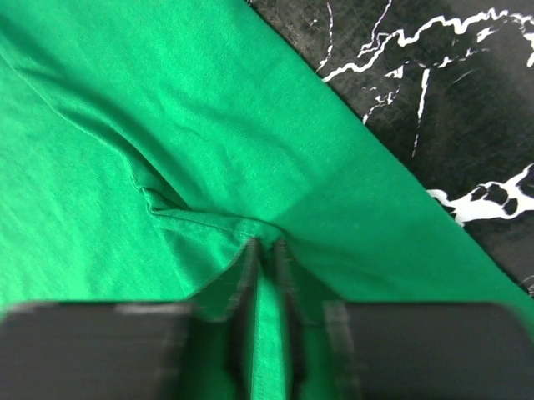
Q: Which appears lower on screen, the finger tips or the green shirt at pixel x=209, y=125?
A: the finger tips
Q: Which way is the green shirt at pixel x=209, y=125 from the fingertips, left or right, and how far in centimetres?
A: left by 2.6
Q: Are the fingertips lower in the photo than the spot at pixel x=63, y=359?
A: no
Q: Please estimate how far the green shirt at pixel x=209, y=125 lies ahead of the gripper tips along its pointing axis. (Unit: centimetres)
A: 4.3
